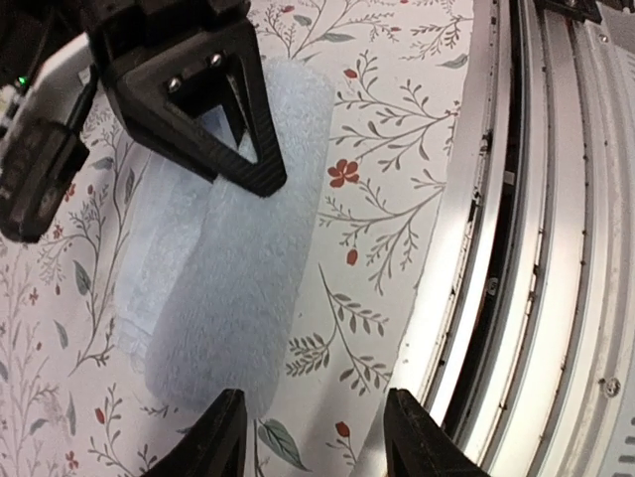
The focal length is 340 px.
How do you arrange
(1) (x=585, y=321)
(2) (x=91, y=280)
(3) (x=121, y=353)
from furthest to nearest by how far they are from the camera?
1. (2) (x=91, y=280)
2. (3) (x=121, y=353)
3. (1) (x=585, y=321)

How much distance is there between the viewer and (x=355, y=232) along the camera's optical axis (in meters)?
0.177

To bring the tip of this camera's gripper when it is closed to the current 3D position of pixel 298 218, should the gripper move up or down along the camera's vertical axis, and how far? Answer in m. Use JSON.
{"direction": "up", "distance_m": 0.059}

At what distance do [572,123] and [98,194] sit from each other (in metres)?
0.346

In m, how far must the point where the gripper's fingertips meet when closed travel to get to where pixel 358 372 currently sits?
0.065

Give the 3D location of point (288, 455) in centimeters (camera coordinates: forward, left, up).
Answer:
(14.5, 1.3, -11.1)

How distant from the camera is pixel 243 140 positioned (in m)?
0.150

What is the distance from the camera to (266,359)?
0.454 feet

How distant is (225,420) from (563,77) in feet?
0.936

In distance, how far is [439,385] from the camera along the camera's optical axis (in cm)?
16.0

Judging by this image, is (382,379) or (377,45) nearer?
(382,379)

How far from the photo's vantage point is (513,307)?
0.148m

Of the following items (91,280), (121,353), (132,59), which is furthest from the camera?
(91,280)

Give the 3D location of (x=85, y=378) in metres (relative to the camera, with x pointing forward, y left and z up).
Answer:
(0.177, 0.154, -0.097)

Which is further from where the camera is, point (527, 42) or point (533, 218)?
point (527, 42)

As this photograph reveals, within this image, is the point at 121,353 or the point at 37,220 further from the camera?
the point at 121,353

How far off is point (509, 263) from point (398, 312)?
0.071 meters

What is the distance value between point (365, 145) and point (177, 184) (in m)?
0.116

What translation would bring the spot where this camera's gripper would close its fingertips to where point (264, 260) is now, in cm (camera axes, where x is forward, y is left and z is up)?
(4.5, 2.1, 4.1)

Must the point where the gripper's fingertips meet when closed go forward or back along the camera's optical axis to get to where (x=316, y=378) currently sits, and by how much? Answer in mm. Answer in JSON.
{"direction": "forward", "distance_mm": 63}

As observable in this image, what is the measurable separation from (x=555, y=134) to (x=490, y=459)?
193mm

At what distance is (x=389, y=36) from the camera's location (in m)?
0.221

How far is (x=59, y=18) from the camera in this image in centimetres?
13.0

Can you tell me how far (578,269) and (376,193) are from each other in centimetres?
12.4

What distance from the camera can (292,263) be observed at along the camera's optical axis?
149 mm

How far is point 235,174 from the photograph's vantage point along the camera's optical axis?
0.449ft

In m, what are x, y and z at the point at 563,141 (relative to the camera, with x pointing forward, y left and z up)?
(0.171, -0.159, 0.059)
